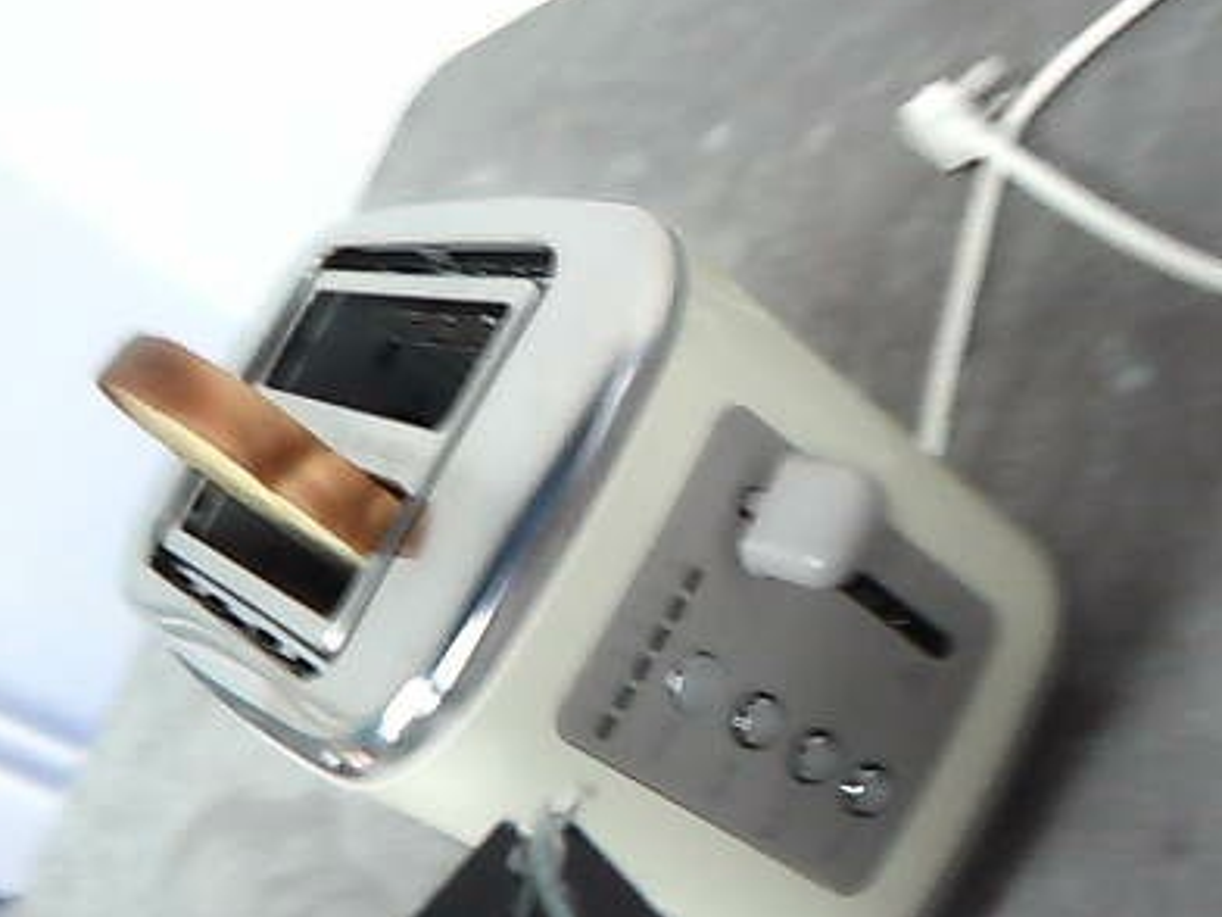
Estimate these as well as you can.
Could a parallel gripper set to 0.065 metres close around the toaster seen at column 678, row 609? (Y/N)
N.

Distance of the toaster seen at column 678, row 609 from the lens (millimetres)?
Close to 308 millimetres.

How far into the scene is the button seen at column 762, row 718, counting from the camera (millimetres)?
Depth: 326 millimetres.

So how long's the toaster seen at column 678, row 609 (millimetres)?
266 millimetres or so.

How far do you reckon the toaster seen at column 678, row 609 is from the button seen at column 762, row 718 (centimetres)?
That's roughly 3.8 centimetres.

